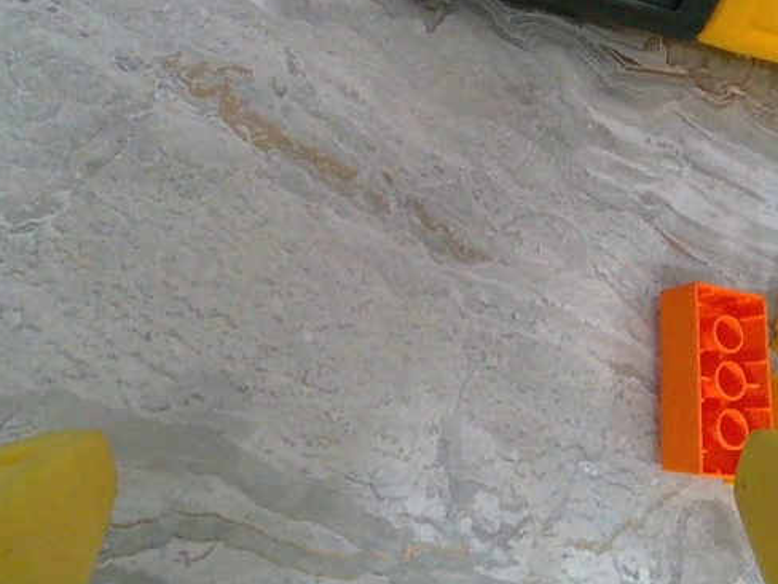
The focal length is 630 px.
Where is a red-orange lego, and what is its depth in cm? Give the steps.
Location: (715, 350)
Edge pixels: (714, 286), (717, 475)
Span in the image = √((717 - 714)² + (475 - 286)²) = 189 px
Real span ≈ 6.3 cm
Distance = focal length × real span / span in the image = 630 × 6.3 / 189 = 21.0 cm
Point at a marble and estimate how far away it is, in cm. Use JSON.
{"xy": [321, 222], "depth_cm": 20.3}
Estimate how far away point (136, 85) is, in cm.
19.6
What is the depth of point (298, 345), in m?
0.19
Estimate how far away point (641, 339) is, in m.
0.23
